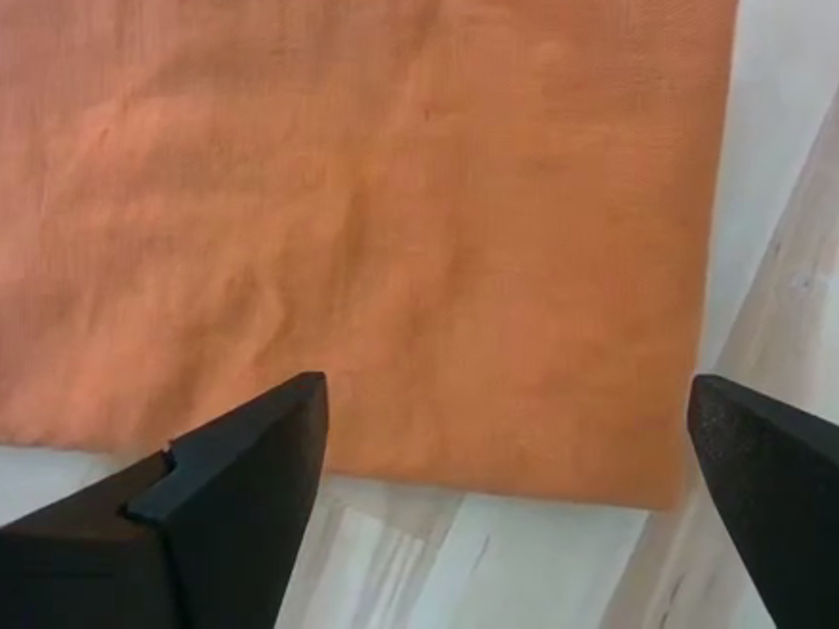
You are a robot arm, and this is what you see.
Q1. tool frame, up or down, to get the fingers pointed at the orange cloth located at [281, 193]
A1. Up

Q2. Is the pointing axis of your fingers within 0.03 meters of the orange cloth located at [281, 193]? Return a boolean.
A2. False

